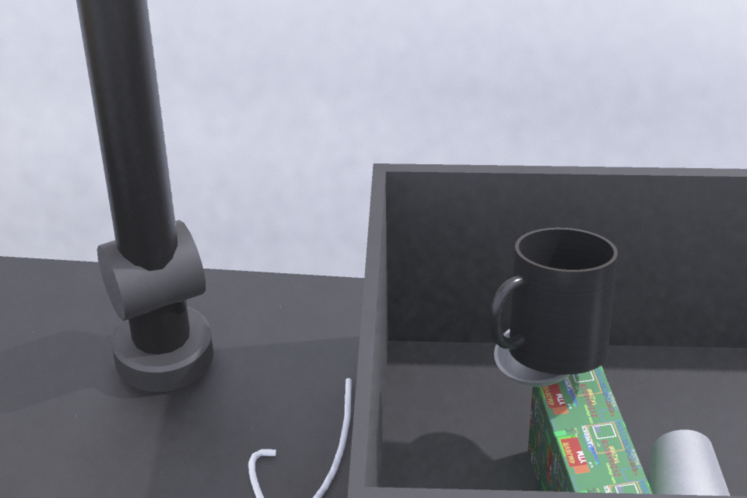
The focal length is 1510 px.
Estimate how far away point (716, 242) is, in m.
1.424
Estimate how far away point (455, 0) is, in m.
1.687
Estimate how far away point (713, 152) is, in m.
1.783
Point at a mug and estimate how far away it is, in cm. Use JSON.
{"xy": [558, 301], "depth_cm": 125.0}
